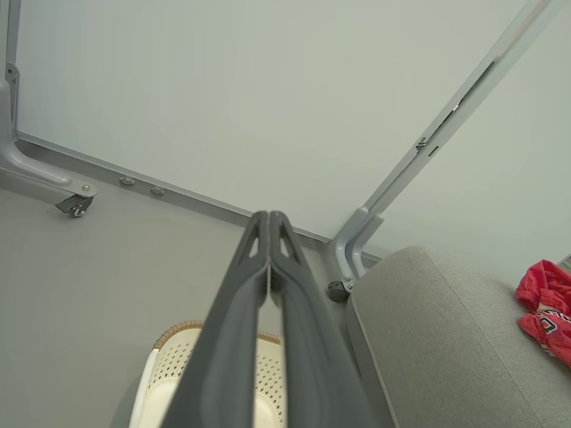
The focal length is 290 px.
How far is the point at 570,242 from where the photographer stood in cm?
115.2

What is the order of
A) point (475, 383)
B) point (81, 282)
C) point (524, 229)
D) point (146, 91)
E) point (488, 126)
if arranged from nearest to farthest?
point (475, 383), point (81, 282), point (146, 91), point (488, 126), point (524, 229)

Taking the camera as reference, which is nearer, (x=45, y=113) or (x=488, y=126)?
(x=45, y=113)

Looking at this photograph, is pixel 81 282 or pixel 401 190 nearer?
pixel 81 282

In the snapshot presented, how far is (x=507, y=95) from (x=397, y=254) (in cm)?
48.9

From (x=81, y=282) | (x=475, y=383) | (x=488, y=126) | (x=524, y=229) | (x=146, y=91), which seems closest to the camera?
(x=475, y=383)

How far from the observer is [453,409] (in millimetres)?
452

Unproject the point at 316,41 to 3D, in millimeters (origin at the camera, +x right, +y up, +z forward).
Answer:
(65, 356, 595)

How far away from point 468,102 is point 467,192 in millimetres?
289

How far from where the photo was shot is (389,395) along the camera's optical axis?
548mm

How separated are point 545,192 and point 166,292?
115.8 cm

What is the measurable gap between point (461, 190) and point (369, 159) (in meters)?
0.328

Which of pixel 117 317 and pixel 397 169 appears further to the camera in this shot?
pixel 397 169

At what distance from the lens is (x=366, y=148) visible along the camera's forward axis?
0.773m

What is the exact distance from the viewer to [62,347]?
1.382 feet

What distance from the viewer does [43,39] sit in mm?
494

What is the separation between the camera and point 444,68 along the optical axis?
677 mm

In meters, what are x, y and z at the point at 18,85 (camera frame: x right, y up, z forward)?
(-0.552, 0.267, 0.533)

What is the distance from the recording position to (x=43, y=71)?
527mm

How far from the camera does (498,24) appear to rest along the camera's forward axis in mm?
634

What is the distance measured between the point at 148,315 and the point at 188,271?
14.4 cm

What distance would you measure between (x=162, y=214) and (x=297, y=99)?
451 mm

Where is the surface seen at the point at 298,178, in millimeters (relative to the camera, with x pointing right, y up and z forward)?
(37, 96, 796)
